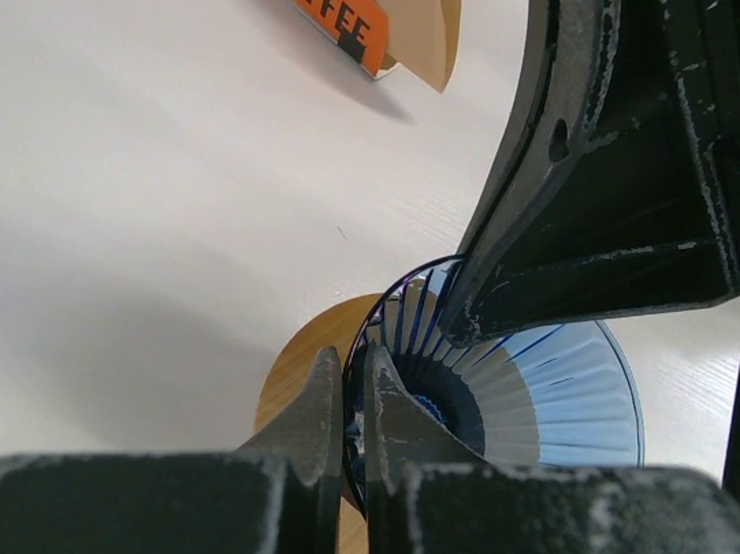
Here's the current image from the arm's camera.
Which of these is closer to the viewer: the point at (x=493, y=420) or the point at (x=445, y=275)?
The point at (x=445, y=275).
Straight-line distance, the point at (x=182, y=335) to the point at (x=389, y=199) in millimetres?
Around 155mm.
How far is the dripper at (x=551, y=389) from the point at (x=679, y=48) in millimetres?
Around 122mm.
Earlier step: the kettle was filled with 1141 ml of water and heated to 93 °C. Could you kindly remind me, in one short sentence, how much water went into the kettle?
The kettle was filled with 1141 ml of water.
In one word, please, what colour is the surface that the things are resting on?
White
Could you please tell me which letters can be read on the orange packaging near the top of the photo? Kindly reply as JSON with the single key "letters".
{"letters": "FFEE"}
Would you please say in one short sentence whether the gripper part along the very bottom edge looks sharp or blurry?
The gripper part along the very bottom edge looks blurry.
